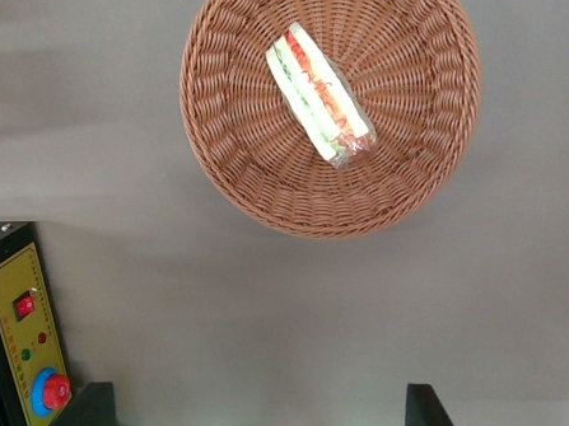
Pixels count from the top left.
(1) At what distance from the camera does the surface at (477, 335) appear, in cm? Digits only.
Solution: 61.7
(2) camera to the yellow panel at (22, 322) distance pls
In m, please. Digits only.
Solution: 0.584
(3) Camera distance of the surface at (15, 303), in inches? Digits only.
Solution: 22.6
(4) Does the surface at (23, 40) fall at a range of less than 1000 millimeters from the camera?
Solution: Yes.
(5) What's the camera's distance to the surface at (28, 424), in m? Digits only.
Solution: 0.589
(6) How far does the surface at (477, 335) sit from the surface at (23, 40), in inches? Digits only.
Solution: 25.0
